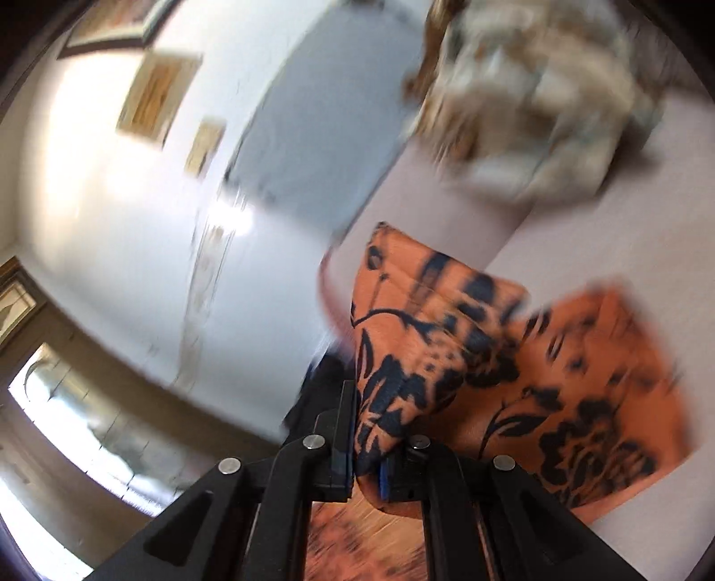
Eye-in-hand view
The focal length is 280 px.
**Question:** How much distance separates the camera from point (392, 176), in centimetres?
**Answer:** 46.8 centimetres

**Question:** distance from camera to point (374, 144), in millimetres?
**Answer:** 481 millimetres

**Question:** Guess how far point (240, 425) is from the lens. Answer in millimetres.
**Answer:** 1136 millimetres

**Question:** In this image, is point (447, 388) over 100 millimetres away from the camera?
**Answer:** no

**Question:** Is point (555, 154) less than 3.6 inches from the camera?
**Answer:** no

